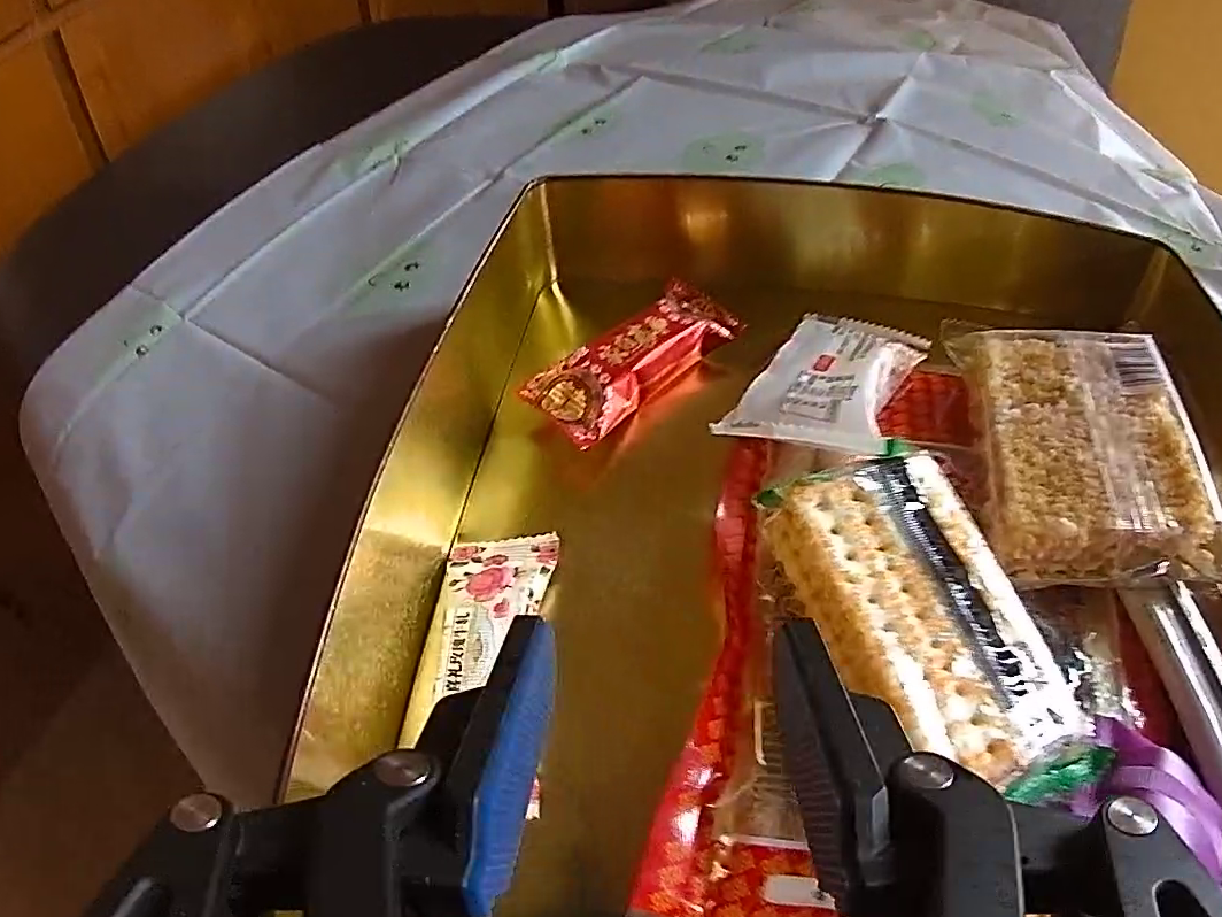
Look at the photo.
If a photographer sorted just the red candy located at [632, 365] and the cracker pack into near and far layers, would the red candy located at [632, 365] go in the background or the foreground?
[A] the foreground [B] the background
[B] the background

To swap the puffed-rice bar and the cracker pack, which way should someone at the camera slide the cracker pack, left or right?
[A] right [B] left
[A] right

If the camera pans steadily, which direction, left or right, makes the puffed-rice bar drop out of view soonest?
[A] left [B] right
[A] left

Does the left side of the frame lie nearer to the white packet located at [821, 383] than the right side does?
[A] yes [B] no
[B] no

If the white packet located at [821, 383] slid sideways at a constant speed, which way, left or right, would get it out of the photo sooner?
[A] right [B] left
[A] right

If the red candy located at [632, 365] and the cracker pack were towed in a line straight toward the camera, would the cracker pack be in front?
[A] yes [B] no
[A] yes

